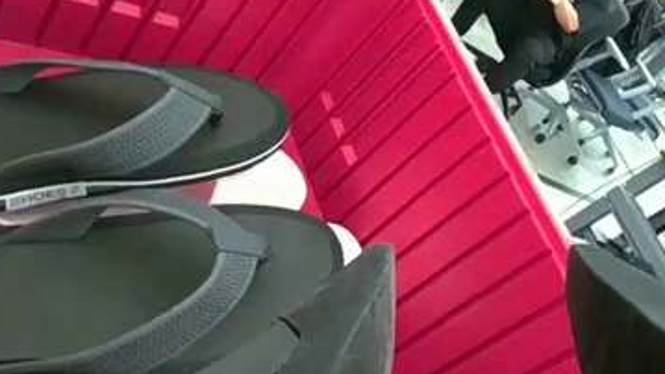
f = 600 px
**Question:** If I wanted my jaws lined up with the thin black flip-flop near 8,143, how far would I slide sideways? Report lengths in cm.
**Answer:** left: 24.2 centimetres

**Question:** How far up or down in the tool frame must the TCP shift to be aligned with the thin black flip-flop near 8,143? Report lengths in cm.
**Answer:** down: 4.9 centimetres

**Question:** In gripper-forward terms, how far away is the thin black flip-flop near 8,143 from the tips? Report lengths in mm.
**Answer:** approx. 217 millimetres

